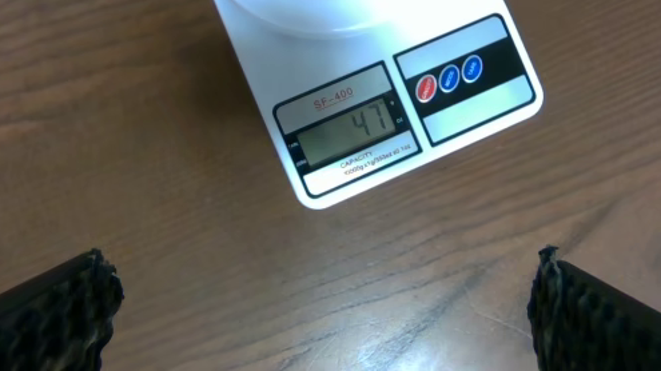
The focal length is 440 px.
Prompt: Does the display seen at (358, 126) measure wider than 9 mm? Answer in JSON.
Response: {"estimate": true}

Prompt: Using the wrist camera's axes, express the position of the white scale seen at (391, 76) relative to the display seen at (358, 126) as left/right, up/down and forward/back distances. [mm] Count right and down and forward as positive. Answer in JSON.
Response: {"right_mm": 19, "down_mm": -28, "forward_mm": 2}

